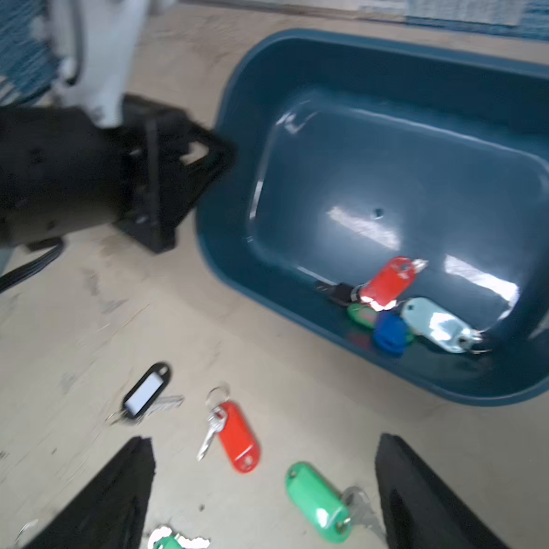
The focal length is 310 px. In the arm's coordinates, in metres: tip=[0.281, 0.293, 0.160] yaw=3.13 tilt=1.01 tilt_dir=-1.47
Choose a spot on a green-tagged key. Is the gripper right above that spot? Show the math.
Green-tagged key: at (316, 501)
Going straight down, the gripper lands at: (301, 468)
Error right in the image ≈ 0.008 m
Error up in the image ≈ -0.018 m
Image right, in the arm's axes = (cos(yaw), sin(yaw)) = (cos(3.13), sin(3.13)) = (-1.000, 0.012)
Image up, in the arm's axes = (-sin(yaw), cos(yaw)) = (-0.012, -1.000)
Move = error right × image right + error up × image up = 0.008 × (-1.000, 0.012) + (-0.018) × (-0.012, -1.000) = (-0.008, 0.018) m
Target = tip + move = (0.281, 0.293) + (-0.008, 0.018) = (0.273, 0.311) m
Length of the move = √((-0.008)² + 0.018²) = 0.01970 m
Lined up (within 0.02 m)? 0.01970 < 0.02, so yes
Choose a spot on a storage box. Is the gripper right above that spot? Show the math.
Storage box: at (451, 82)
Going straight down, the gripper lands at: (301, 468)
Error right in the image ≈ 0.106 m
Error up in the image ≈ 0.179 m
Image right, in the arm's axes = (cos(yaw), sin(yaw)) = (cos(3.13), sin(3.13)) = (-1.000, 0.012)
Image up, in the arm's axes = (-sin(yaw), cos(yaw)) = (-0.012, -1.000)
Move = error right × image right + error up × image up = 0.106 × (-1.000, 0.012) + 0.179 × (-0.012, -1.000) = (-0.108, -0.178) m
Target = tip + move = (0.281, 0.293) + (-0.108, -0.178) = (0.173, 0.115) m
Length of the move = √((-0.108)² + (-0.178)²) = 0.208 m
Lined up (within 0.02 m)? 0.208 ≥ 0.02, so no
